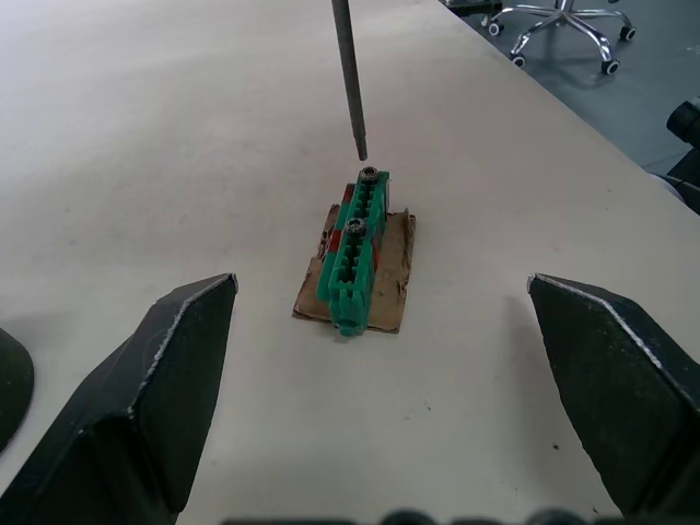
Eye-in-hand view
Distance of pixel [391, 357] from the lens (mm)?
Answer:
101 millimeters
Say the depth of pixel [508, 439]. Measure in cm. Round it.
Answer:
9 centimeters
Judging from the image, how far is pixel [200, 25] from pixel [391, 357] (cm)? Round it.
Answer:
23 centimeters
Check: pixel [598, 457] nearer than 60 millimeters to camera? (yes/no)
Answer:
no
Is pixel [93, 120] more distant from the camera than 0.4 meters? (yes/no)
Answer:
no
